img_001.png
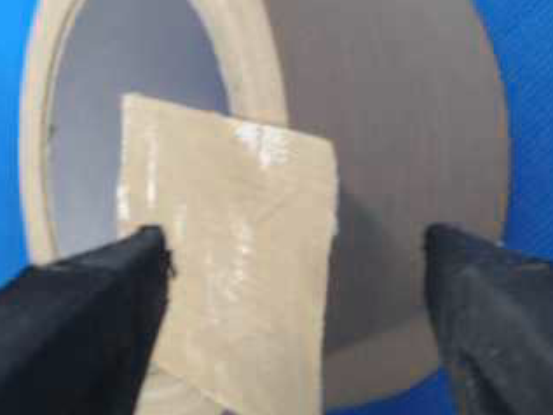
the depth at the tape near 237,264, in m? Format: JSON {"value_m": 0.163}
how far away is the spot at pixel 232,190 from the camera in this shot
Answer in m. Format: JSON {"value_m": 0.164}
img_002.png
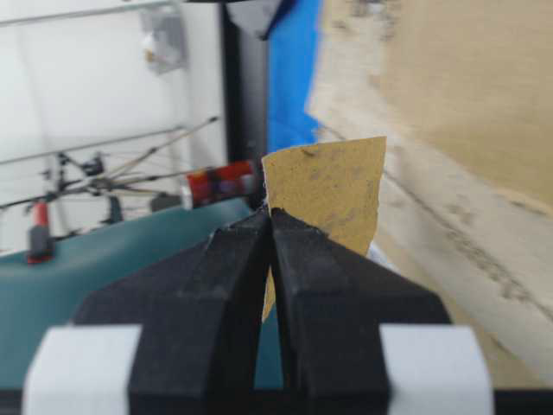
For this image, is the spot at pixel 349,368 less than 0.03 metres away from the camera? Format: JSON {"value": false}
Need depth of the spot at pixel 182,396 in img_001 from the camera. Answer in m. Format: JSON {"value_m": 0.185}
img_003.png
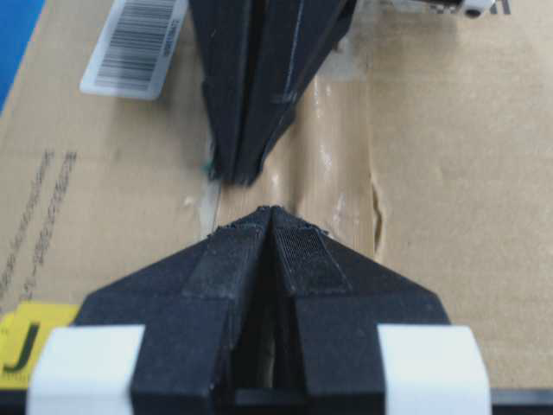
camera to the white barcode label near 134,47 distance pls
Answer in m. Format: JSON {"value_m": 0.174}
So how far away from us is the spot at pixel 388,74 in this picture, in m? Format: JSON {"value_m": 0.167}
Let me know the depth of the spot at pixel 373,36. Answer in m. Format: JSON {"value_m": 0.175}
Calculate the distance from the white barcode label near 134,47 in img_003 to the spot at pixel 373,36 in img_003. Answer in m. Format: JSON {"value_m": 0.076}
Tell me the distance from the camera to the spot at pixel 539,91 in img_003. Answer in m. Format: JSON {"value_m": 0.163}
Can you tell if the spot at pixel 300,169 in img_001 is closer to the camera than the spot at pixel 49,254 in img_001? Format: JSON {"value": true}
